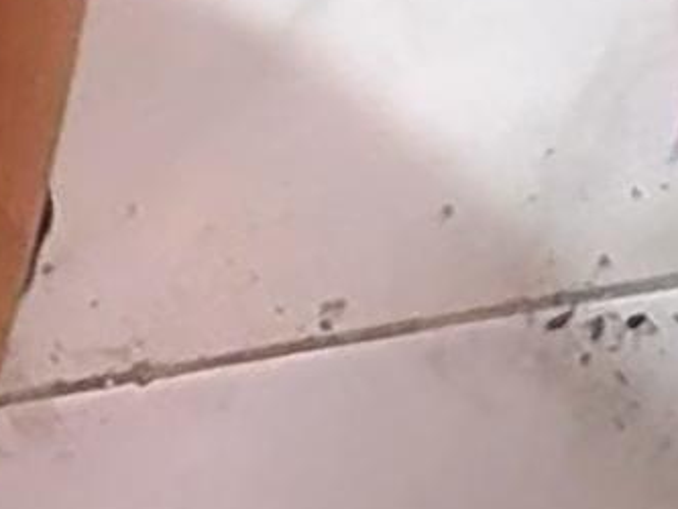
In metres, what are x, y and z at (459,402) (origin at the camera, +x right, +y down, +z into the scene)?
(0.033, 0.041, 0.426)

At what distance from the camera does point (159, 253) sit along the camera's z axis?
17.28 inches

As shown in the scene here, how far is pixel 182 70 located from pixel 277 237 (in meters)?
0.06

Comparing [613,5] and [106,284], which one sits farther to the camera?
[613,5]

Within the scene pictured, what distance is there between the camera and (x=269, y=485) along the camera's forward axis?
1.376 feet

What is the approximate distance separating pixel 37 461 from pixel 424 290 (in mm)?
117

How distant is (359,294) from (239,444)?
0.179ft

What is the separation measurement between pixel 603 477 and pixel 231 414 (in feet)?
0.34

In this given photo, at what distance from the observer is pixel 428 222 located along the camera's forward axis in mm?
451

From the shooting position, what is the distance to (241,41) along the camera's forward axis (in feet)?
1.54

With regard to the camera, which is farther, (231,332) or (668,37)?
(668,37)

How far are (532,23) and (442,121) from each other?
0.04 metres

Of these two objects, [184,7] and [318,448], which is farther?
[184,7]

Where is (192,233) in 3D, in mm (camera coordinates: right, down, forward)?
(-42, -6, 441)

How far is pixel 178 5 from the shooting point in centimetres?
46.9

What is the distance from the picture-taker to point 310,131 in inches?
18.10

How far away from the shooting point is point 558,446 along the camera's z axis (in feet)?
1.39

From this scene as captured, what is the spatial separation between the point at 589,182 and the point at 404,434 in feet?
0.32

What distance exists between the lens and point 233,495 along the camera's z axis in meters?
0.42

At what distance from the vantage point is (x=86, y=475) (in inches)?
16.35

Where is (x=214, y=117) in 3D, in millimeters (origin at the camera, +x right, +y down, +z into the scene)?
(-37, -41, 455)
